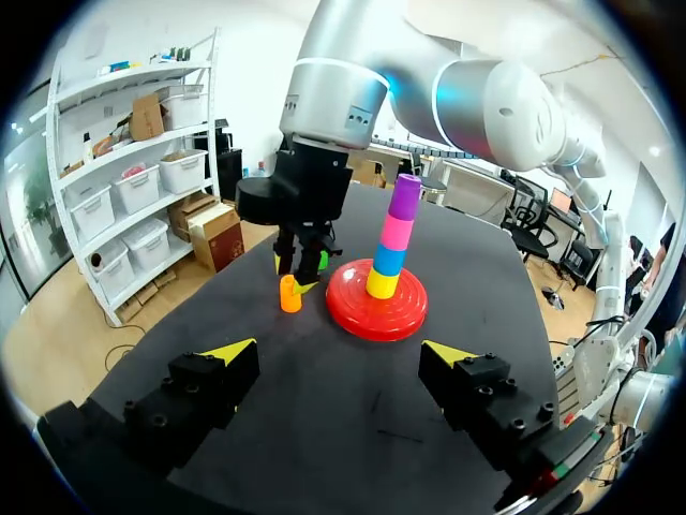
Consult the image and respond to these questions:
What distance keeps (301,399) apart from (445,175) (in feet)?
8.820

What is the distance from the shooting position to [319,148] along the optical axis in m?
0.196

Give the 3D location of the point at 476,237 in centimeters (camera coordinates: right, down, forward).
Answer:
(42.0, -8.1, 66.3)

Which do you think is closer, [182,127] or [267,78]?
[182,127]

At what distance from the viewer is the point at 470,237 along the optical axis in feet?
2.150

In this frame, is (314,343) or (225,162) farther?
(225,162)

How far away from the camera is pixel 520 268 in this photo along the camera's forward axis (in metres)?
0.546

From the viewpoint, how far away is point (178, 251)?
131.5 cm

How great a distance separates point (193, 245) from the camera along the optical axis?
1.381 m

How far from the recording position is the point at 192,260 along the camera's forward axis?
5.083 feet

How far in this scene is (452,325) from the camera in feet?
1.148

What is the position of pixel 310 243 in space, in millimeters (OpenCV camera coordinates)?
(-42, -20, 237)

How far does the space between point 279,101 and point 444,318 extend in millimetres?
2964

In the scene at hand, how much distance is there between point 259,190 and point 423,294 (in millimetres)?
302

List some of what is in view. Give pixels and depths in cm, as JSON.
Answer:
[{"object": "small orange hollow cylinder", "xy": [288, 296], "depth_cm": 32.3}]

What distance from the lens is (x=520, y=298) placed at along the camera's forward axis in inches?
16.77

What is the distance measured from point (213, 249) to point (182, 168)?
1.988ft

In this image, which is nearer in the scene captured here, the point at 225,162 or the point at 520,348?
the point at 520,348
